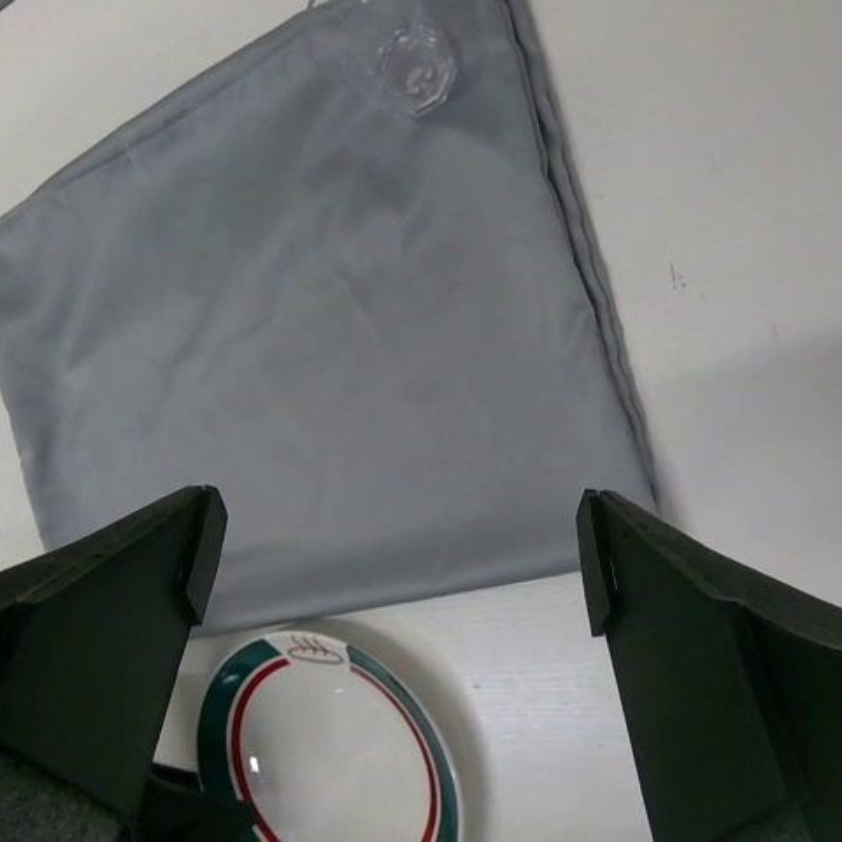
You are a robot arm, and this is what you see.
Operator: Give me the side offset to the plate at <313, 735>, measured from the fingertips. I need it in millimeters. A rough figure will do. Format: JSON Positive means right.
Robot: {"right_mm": -69}
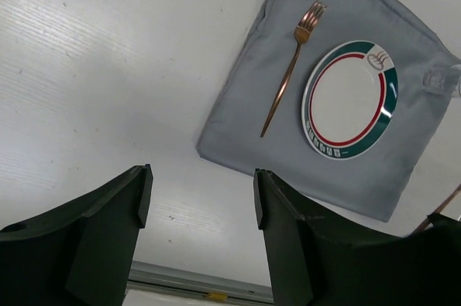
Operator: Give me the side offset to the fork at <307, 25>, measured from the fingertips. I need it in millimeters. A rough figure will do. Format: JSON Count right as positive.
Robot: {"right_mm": 144}
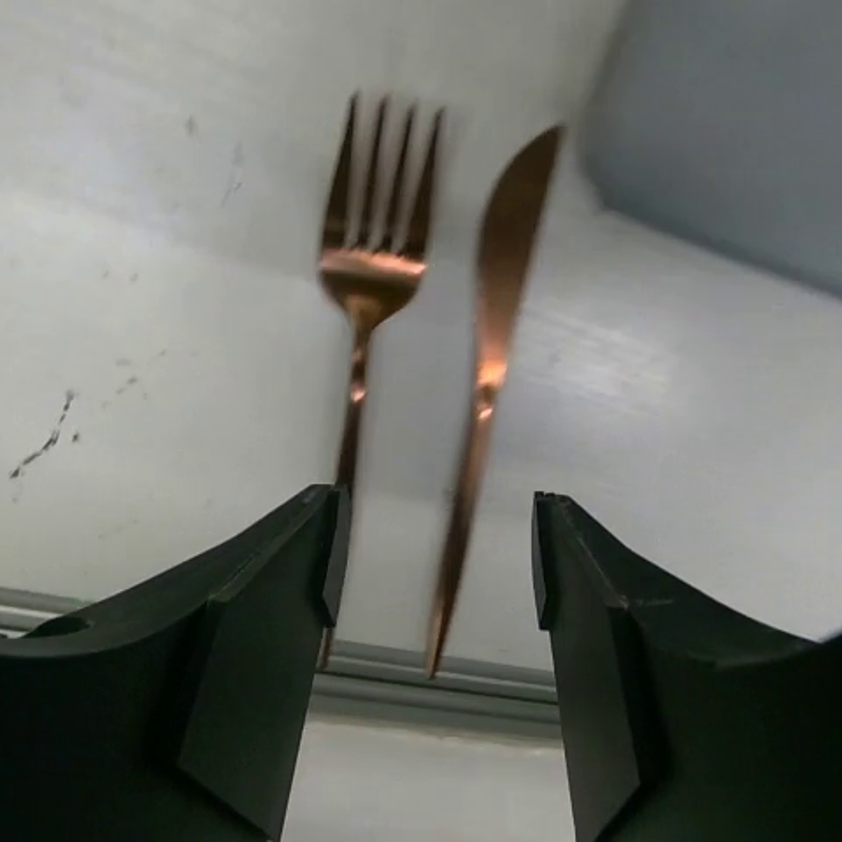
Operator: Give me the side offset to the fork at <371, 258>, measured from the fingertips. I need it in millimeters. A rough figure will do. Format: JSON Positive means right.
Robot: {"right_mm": -18}
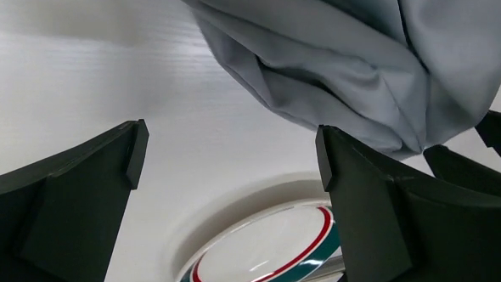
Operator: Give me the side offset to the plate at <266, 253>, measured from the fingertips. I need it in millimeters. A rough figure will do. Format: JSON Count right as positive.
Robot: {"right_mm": 32}
